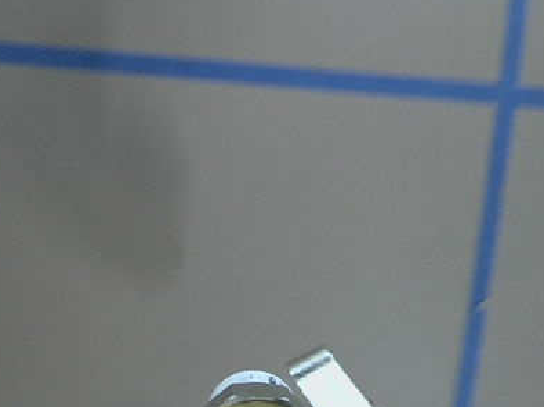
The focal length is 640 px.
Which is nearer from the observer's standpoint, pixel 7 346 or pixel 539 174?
pixel 7 346

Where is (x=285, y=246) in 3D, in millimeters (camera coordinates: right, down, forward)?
(6, 21, 321)

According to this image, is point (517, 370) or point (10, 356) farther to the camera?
point (517, 370)

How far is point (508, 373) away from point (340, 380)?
0.186 m

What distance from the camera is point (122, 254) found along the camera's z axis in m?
0.312

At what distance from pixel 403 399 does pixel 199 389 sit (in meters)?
0.105

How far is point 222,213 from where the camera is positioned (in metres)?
0.316

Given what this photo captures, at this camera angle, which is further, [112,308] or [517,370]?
[517,370]

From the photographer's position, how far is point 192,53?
0.307m

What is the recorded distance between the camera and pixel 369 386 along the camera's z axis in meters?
0.332

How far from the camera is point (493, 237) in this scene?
332 millimetres

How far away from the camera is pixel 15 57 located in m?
0.298

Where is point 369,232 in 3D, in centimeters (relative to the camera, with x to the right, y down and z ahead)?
(4.8, 1.4, 32.5)

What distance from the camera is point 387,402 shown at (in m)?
0.334

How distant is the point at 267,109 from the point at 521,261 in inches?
5.91

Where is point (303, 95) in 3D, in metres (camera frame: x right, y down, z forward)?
(0.015, -0.053, 0.315)

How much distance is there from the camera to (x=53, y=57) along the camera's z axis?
300 millimetres

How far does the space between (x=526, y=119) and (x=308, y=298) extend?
14.0 cm

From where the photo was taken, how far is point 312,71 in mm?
315

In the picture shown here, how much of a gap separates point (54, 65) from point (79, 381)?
0.514 ft

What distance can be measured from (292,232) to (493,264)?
0.340 feet
